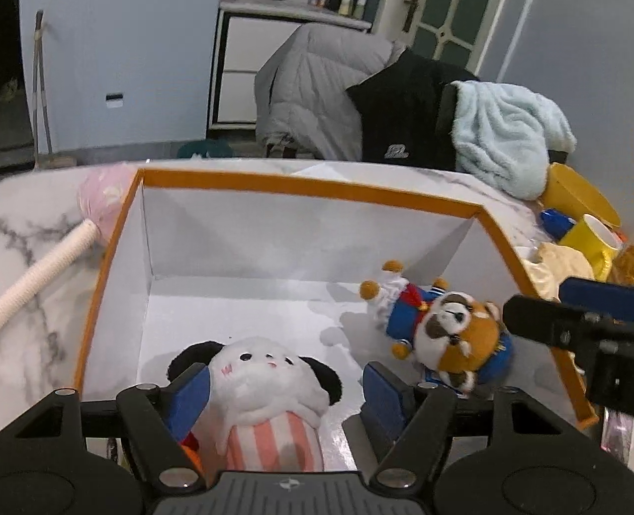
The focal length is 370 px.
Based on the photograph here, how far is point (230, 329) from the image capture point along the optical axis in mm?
298

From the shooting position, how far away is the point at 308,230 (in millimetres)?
309

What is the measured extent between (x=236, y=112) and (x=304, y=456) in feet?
6.244

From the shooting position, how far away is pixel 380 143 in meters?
0.846

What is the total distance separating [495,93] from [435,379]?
653 millimetres

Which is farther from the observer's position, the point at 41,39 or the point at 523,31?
the point at 41,39

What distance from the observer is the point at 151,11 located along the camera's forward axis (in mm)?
1231

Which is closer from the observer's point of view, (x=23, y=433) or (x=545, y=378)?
(x=23, y=433)

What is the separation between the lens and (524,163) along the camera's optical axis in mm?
603

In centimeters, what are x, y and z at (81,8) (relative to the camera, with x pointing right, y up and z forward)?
(-95.0, 108.3, 106.7)

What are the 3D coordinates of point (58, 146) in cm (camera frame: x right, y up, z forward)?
(-125.6, 57.9, 146.1)

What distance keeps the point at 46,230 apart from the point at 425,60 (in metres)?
0.827

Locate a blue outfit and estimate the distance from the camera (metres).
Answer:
(401, 312), 0.285 metres

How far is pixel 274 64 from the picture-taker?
0.872m

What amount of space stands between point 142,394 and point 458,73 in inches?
33.67

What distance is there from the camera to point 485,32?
3.346 ft

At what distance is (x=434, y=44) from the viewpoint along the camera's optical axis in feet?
4.709

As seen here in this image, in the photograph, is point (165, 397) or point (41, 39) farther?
point (41, 39)

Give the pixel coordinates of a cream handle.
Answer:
(26,292)

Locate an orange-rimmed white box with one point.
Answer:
[304,185]
